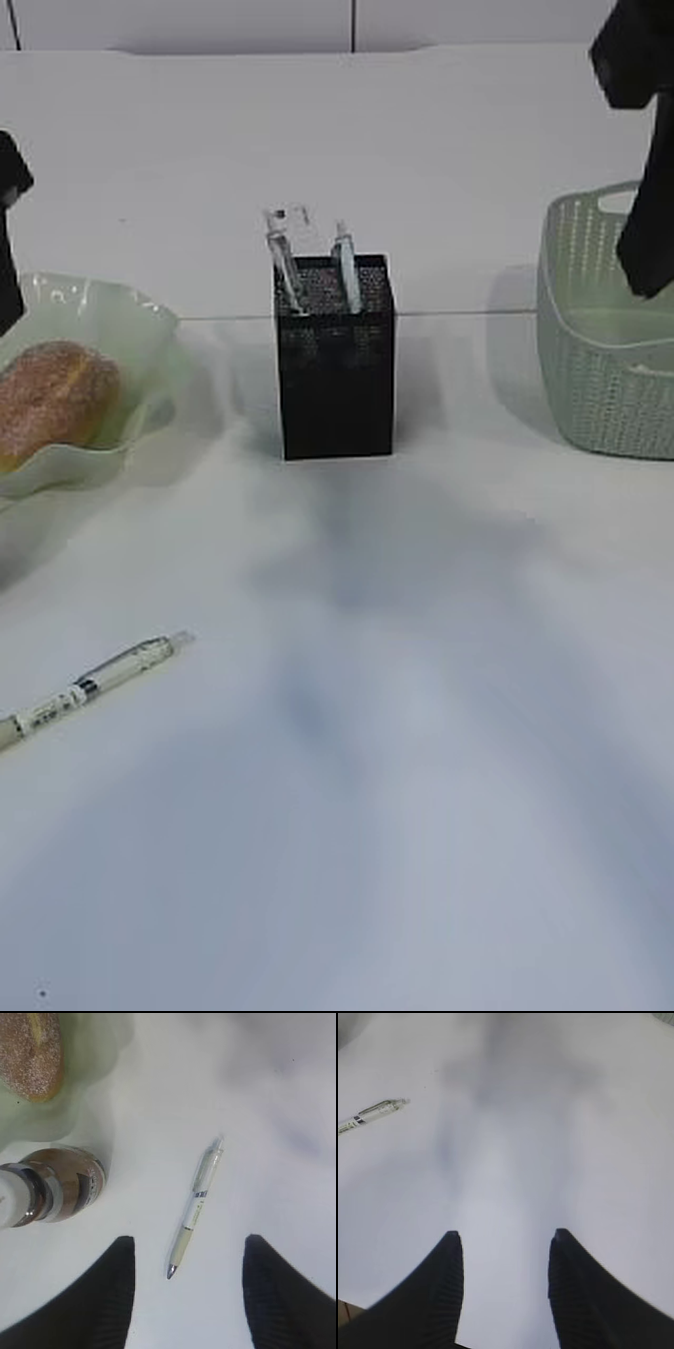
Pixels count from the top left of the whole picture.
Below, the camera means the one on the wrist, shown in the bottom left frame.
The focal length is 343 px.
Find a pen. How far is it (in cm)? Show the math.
Location: (195, 1208)
Edges: (166, 1277), (217, 1138)
Size in the image = √((217 - 166)² + (1277 - 1138)²) = 148 px
Physical size ≈ 14.6 cm
Depth = focal length × physical size / size in the image = 343 × 14.6 / 148 = 33.8 cm
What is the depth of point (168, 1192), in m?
0.342
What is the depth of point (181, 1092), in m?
0.338
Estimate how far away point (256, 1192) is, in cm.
34.4
